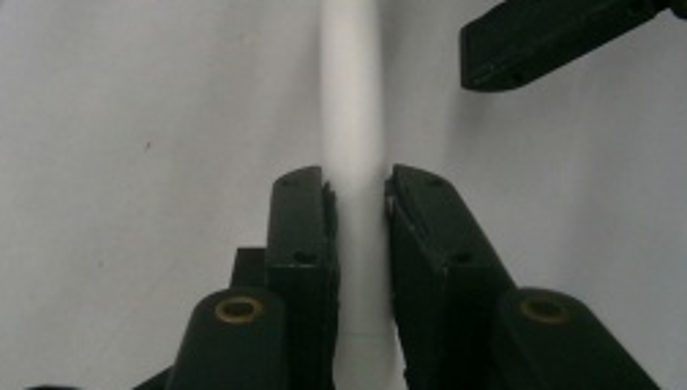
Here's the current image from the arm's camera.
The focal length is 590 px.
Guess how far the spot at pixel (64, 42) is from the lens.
171 millimeters
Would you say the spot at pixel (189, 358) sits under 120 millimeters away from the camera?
yes
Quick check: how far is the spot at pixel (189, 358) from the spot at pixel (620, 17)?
108 millimeters
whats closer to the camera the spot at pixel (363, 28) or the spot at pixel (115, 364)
the spot at pixel (363, 28)
